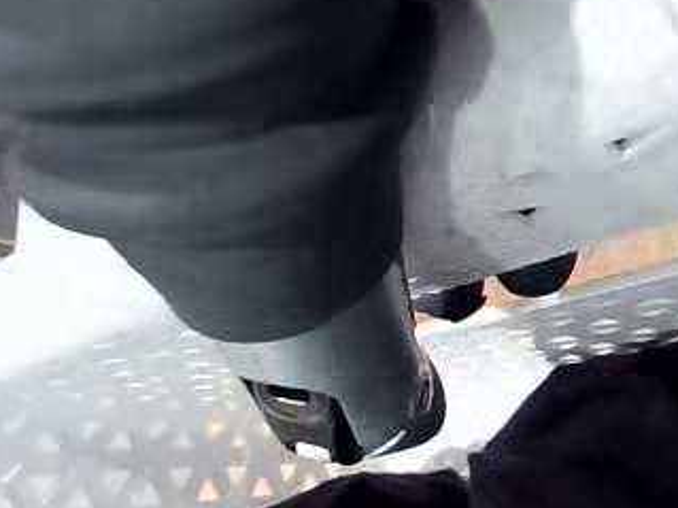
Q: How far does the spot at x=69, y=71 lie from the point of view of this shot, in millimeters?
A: 59
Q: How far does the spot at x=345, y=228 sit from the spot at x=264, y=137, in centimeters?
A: 1.5
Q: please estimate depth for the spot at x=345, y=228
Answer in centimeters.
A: 7.4
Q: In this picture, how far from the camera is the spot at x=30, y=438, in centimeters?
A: 21.3
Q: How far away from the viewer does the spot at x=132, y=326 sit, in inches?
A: 5.8
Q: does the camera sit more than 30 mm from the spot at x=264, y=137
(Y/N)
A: Y
